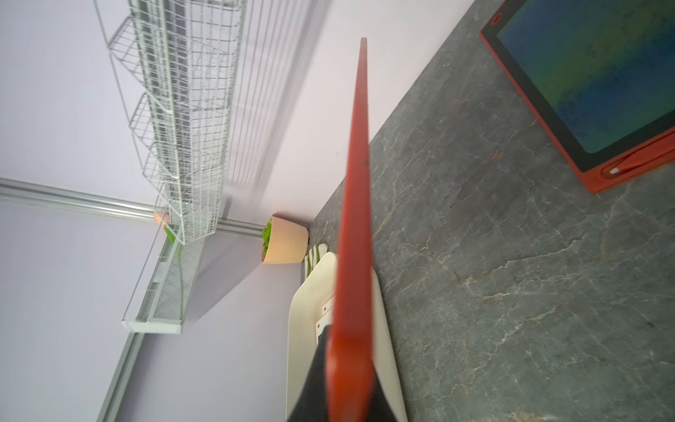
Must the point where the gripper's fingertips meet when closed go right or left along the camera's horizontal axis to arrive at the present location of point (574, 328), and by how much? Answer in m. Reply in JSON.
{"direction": "right", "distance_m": 0.164}

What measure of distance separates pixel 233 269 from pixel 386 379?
55.6 cm

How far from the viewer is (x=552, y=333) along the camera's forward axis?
0.176 meters

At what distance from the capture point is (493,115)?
9.92 inches

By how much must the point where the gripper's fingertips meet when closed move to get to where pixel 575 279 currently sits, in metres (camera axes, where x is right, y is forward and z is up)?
(0.169, 0.074, 0.001)

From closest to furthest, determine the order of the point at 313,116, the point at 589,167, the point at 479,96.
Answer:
the point at 589,167 → the point at 479,96 → the point at 313,116

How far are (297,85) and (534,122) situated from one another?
1.129 feet

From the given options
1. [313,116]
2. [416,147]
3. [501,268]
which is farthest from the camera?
[313,116]

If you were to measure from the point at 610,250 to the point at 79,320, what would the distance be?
2.824 ft

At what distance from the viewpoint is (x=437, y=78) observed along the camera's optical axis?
0.340 m

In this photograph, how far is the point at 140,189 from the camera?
60.2 centimetres

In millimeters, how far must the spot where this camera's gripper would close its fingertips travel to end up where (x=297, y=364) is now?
435

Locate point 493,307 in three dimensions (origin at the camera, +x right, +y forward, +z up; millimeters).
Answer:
(141, 215, -87)

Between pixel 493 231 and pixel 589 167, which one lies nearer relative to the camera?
pixel 589 167

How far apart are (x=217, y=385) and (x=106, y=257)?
40.2 cm

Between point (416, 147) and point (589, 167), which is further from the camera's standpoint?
point (416, 147)

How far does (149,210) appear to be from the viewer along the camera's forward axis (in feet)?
2.120

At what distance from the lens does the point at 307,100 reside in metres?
0.437

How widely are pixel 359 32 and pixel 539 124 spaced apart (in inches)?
10.49

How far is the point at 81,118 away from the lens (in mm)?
452

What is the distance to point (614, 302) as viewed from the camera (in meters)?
0.151

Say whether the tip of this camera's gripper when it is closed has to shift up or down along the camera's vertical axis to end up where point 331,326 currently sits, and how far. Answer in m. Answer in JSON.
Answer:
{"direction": "up", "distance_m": 0.021}

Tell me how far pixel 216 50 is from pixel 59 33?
0.236 metres

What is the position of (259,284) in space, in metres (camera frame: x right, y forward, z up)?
(-0.238, 0.710, -0.221)

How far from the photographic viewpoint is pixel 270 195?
64.4cm

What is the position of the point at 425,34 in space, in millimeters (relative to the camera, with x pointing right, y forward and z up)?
(125, 344, 232)

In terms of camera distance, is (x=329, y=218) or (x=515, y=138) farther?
(x=329, y=218)
